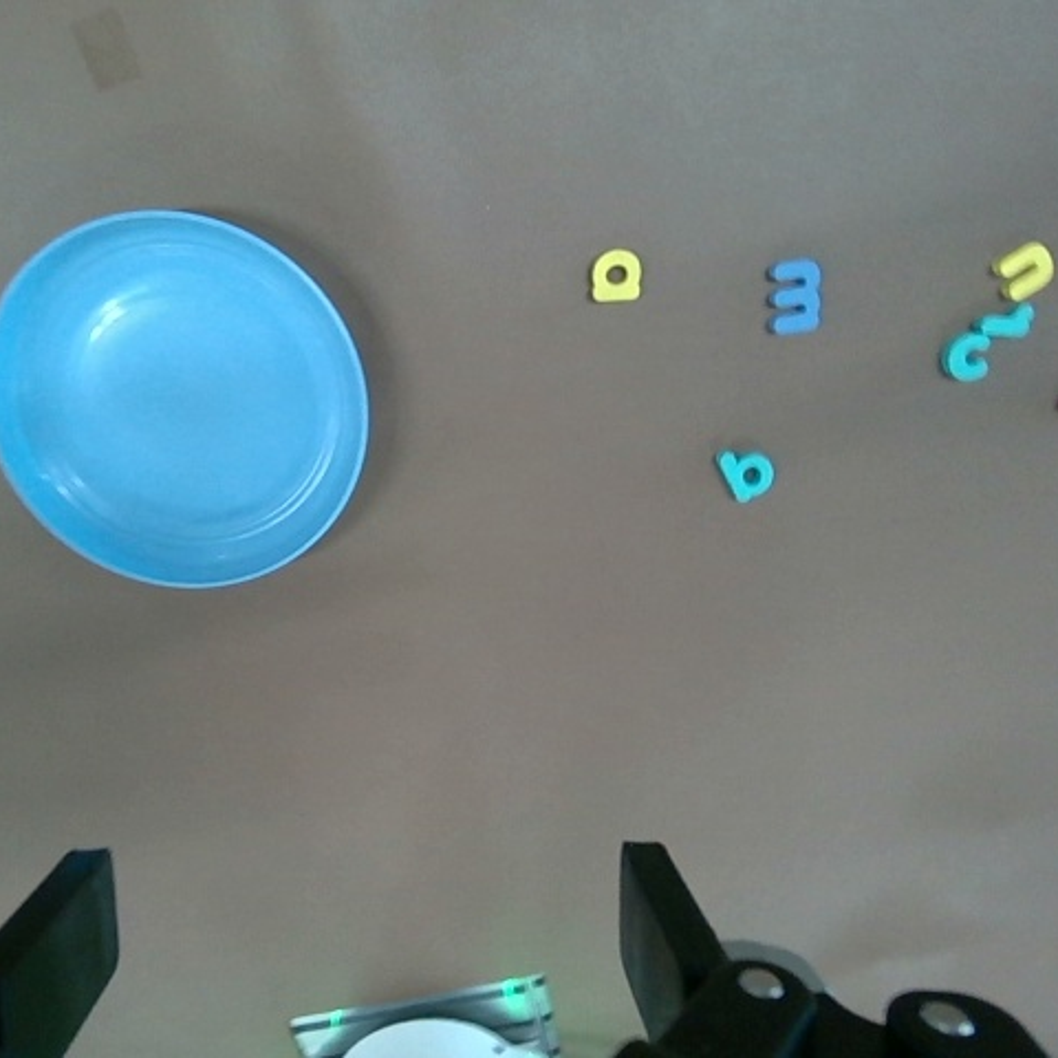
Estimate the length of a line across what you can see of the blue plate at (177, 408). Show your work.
Actual span ≈ 19.7 cm
Edges: (174, 212), (174, 585)
Span in pixels = 585 - 212 = 373 px
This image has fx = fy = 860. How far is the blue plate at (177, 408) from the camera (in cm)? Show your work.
Distance from the camera = focal length * actual span / span in pixels = 860 * 19.7 / 373 = 45.4 cm
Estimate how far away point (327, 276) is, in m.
0.439
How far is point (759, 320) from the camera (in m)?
0.453
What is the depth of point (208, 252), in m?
0.426
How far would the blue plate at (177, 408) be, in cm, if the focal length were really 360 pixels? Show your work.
Distance from the camera = focal length * actual span / span in pixels = 360 * 19.7 / 373 = 19.0 cm
